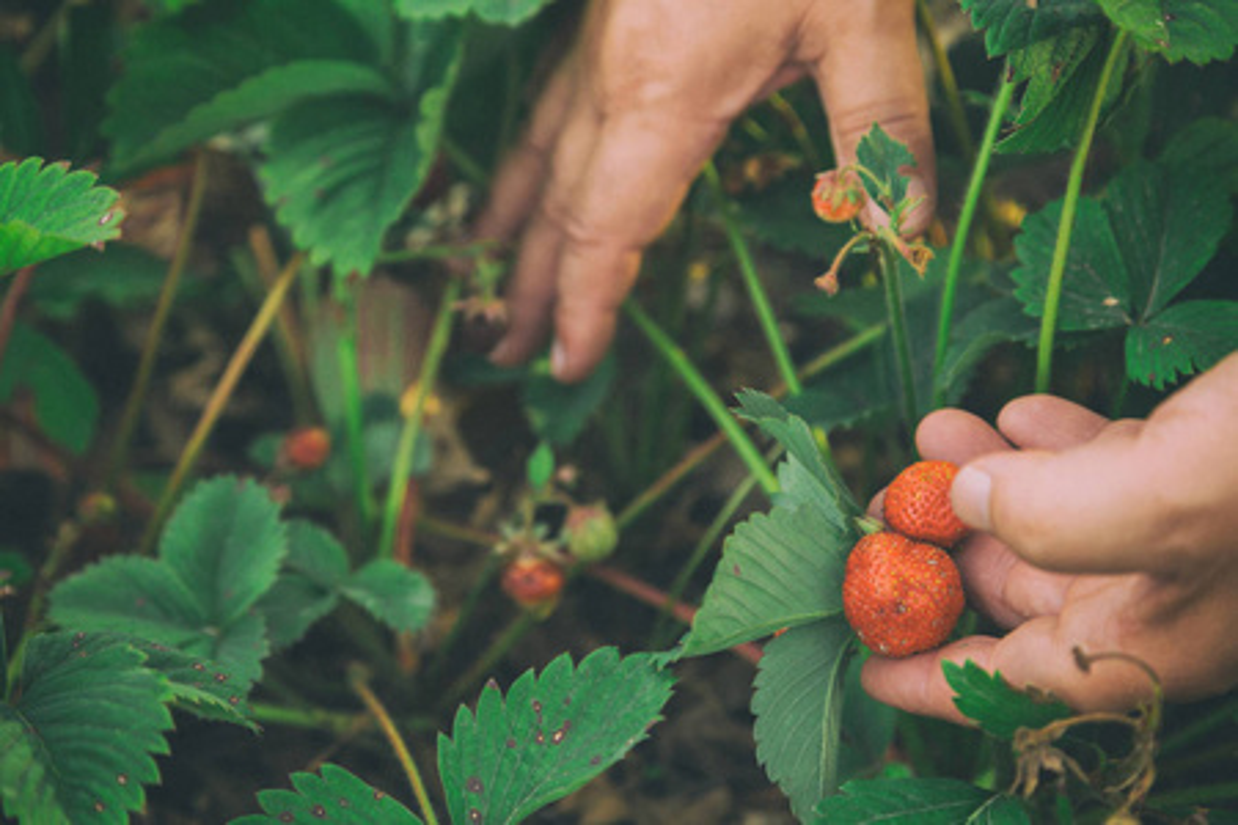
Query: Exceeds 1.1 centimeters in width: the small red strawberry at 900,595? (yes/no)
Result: Yes
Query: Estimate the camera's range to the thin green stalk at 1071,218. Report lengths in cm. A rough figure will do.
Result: Roughly 33 centimeters from the viewpoint.
